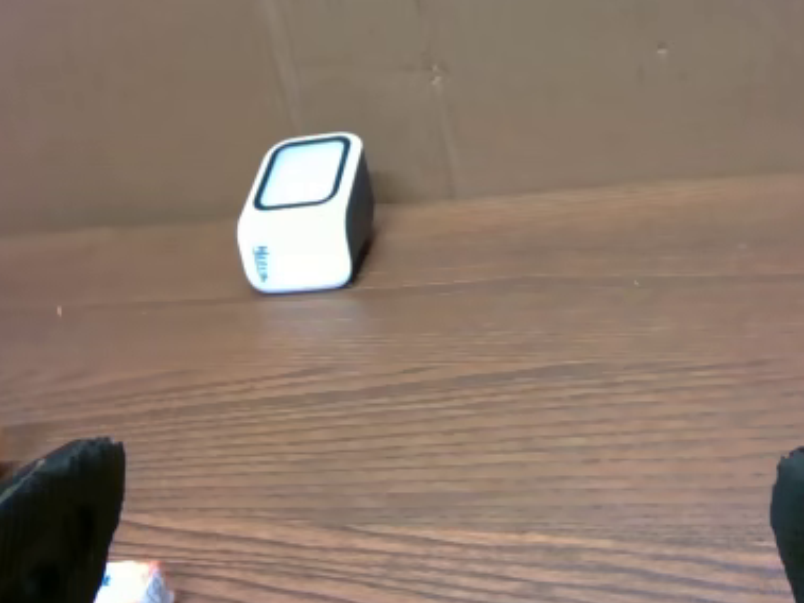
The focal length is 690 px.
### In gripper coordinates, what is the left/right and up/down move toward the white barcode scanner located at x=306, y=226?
Shift 10.9 centimeters left and 14.4 centimeters down.

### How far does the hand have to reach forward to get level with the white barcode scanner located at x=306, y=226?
39.8 centimeters from the fingertips.

